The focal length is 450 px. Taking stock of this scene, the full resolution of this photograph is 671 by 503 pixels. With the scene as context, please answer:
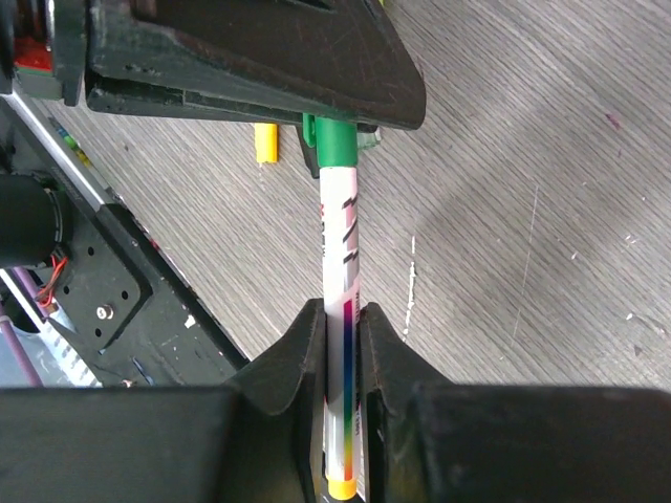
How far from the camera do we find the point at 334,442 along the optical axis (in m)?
0.125

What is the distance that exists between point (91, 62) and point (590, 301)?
0.202 metres

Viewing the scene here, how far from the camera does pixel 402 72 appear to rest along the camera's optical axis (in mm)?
117

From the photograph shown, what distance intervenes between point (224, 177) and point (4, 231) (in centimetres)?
14.1

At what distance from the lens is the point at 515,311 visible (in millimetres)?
210

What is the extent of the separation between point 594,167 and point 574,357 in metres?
0.086

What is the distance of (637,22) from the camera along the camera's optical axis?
0.584 ft

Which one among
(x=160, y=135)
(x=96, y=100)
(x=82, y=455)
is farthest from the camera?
(x=160, y=135)

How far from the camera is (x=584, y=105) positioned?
0.189 m

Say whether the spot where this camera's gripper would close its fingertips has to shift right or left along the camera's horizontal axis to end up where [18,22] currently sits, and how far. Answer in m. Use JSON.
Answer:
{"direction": "left", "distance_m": 0.058}

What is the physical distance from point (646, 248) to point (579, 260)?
0.086 feet

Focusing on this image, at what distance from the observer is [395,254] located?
0.232 metres

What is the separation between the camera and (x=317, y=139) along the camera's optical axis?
4.67 inches

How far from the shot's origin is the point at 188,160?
0.916ft

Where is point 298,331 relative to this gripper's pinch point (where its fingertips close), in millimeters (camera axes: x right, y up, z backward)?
(-11, 0, 36)

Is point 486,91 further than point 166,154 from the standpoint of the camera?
No

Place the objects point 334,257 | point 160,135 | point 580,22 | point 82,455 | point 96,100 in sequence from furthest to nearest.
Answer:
point 160,135, point 580,22, point 334,257, point 96,100, point 82,455

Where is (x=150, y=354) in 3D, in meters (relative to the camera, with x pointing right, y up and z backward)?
(-0.125, -0.070, -0.309)

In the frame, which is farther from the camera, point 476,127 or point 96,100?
point 476,127

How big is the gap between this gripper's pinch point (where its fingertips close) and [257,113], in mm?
67

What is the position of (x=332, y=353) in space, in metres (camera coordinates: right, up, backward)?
(-0.001, -0.028, -0.125)

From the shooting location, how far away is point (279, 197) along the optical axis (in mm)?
256

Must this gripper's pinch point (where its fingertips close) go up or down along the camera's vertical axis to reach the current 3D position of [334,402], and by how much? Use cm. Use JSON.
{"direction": "down", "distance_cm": 2.2}

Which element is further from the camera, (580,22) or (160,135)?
(160,135)

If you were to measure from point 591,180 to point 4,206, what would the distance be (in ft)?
1.069

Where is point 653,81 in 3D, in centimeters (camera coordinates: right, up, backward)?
(12.9, 6.9, -17.8)

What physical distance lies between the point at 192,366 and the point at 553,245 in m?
0.227
